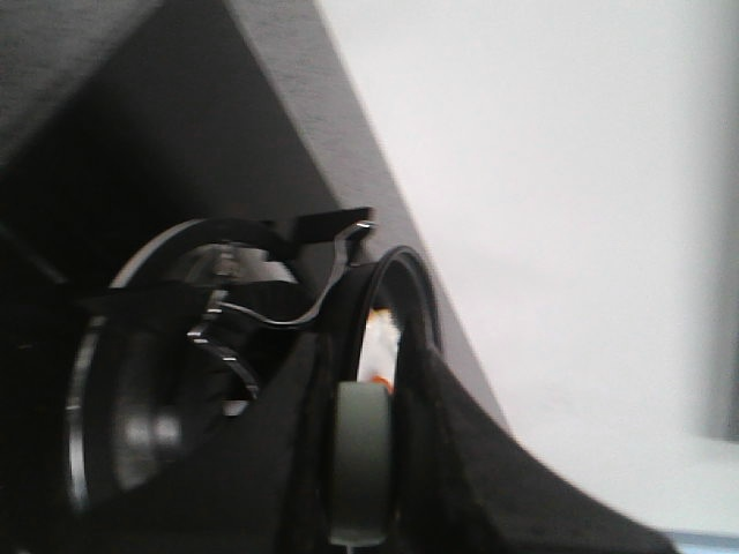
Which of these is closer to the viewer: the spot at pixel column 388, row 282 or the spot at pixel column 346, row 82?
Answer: The spot at pixel column 388, row 282 is closer.
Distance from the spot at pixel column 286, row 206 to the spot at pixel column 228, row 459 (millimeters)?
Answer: Roughly 286 mm.
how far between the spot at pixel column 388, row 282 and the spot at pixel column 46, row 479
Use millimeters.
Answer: It comes to 200 mm.
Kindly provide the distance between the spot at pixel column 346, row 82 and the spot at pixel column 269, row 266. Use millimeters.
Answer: The distance is about 202 mm.
